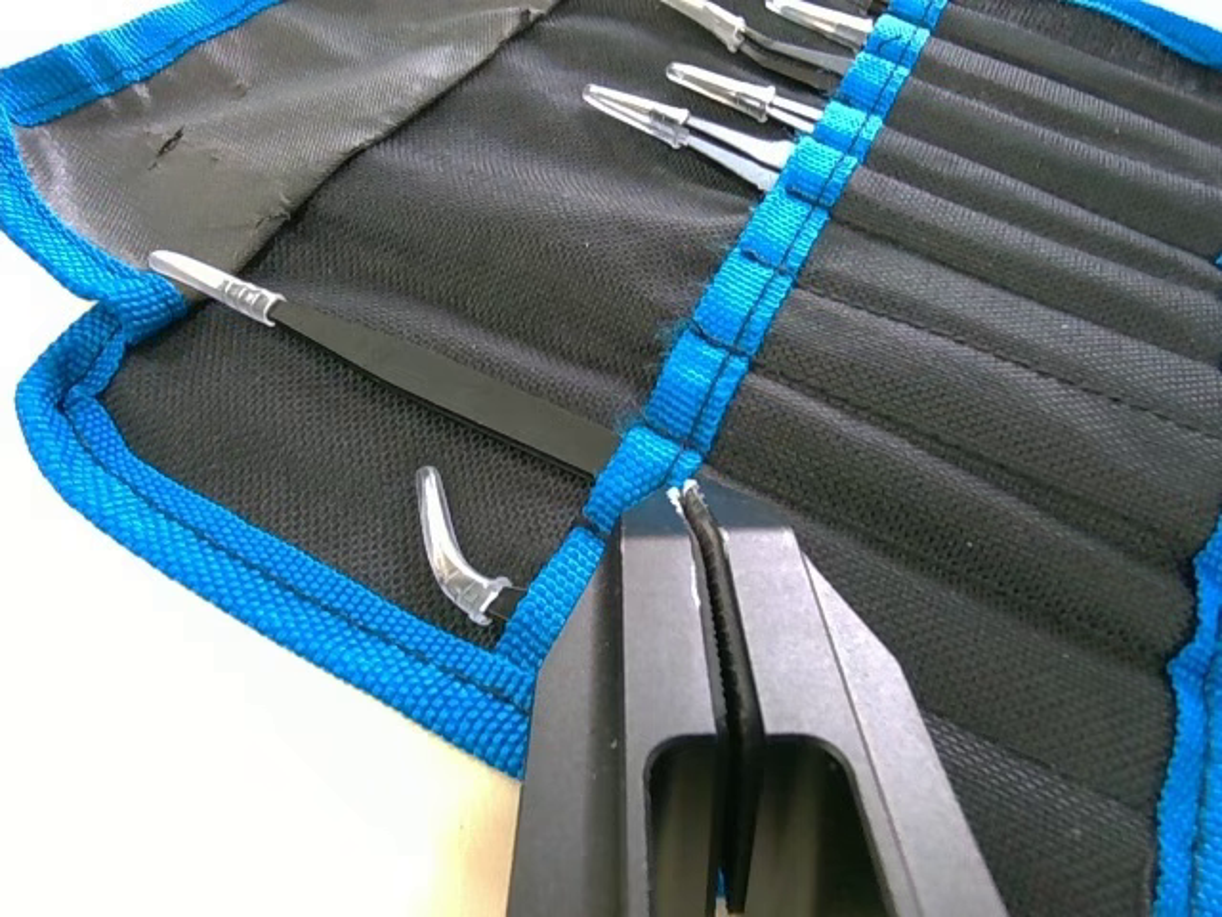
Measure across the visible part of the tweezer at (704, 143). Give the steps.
Physical size ≈ 3.8 cm
Edges: (601, 112), (780, 167)
Size in pixels = √((780 − 601)² + (167 − 112)²) = 187 px
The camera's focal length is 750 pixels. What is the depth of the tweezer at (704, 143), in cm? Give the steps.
Depth = focal length × physical size / size in pixels = 750 × 3.8 / 187 = 15.2 cm
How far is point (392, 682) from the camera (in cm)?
8.9
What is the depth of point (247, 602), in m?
0.092
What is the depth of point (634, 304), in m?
0.123
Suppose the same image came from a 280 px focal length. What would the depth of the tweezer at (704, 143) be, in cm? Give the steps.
Depth = focal length × physical size / size in pixels = 280 × 3.8 / 187 = 5.7 cm
